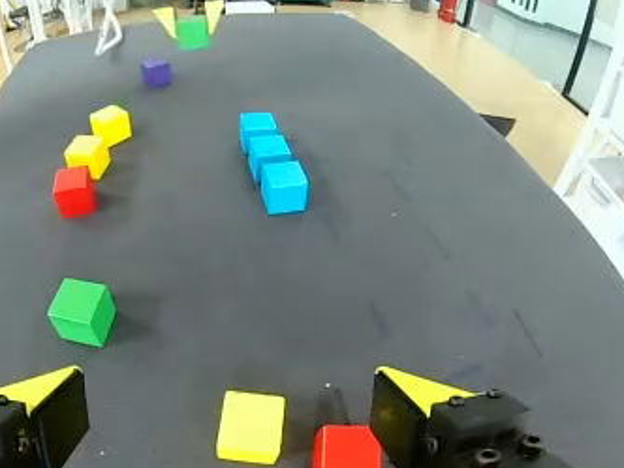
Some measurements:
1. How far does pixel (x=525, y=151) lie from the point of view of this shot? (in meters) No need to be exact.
2.07 m
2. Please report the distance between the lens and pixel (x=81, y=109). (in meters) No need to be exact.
0.41 m
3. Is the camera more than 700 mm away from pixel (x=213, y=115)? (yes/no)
no
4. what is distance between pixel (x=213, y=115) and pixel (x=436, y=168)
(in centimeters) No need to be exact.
25 cm
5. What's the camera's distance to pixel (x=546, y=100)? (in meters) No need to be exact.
2.75 m
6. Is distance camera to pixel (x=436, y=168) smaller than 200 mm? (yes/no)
no
